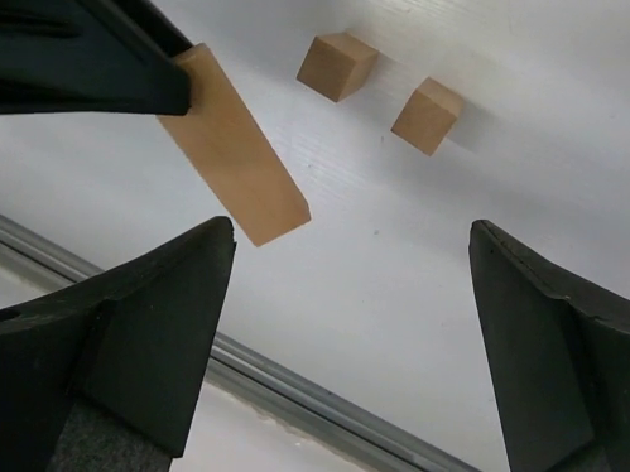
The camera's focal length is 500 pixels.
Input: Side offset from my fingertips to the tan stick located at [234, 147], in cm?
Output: left 4.0 centimeters
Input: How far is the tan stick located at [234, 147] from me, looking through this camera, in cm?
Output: 16.8 centimeters
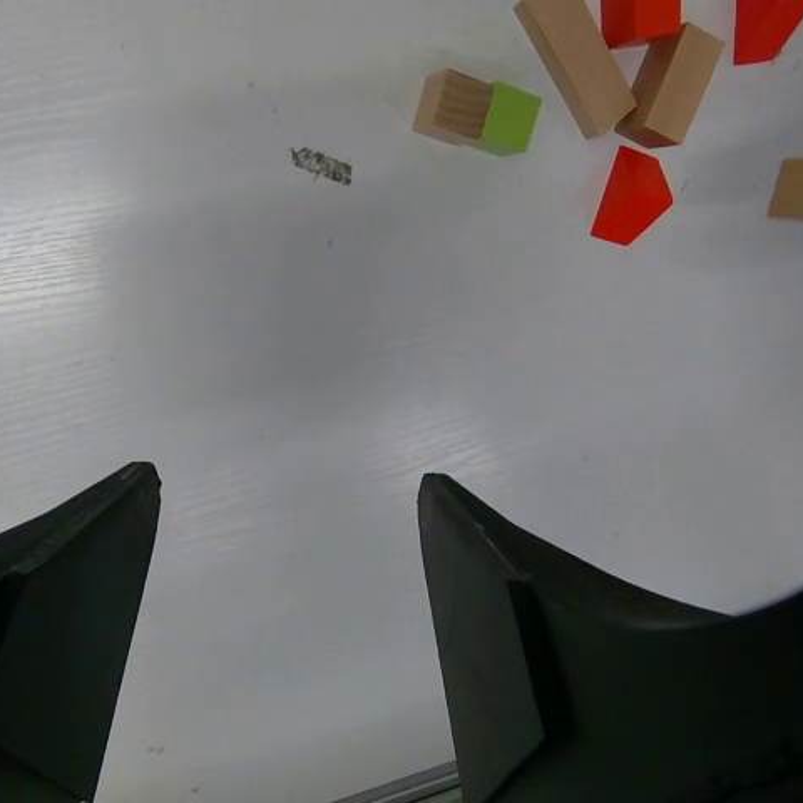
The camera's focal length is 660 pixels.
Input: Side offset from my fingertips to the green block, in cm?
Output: right 9.5 centimeters
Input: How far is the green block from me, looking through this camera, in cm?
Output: 30.2 centimeters
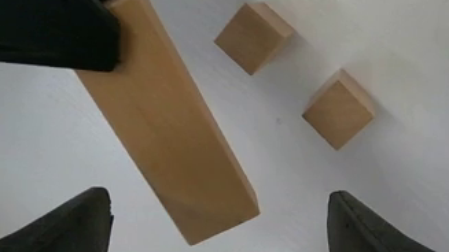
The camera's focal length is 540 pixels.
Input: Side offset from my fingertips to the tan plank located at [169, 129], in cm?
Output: left 1.3 centimeters
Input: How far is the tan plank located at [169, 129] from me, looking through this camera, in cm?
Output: 14.8 centimeters
